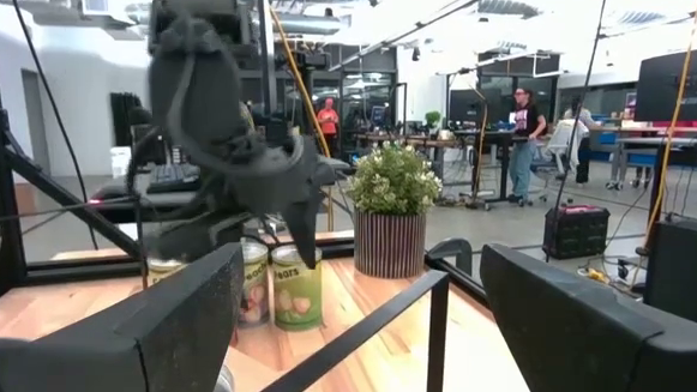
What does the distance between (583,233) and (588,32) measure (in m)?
3.206

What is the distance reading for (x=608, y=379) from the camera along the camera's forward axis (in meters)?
0.068

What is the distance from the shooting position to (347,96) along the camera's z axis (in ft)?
16.341

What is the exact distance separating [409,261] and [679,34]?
19.328ft

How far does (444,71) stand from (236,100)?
16.941ft

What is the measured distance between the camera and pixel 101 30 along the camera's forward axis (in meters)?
4.452

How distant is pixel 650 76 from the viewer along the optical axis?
2.515 meters

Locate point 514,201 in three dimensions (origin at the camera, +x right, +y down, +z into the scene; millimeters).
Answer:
(1870, 67, 4476)

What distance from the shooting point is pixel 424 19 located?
187.73 inches

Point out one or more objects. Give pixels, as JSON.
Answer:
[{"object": "table", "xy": [493, 130]}]

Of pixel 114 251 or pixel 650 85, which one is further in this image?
pixel 650 85

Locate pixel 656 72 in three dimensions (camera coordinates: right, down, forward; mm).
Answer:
(1911, -767, 2459)

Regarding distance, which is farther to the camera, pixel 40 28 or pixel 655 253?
pixel 40 28

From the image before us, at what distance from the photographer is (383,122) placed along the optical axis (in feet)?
16.444

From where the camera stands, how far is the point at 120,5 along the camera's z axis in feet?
13.557

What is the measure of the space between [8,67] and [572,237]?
570.1 cm

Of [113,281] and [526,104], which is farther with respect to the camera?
[526,104]

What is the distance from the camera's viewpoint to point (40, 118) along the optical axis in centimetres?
425.0
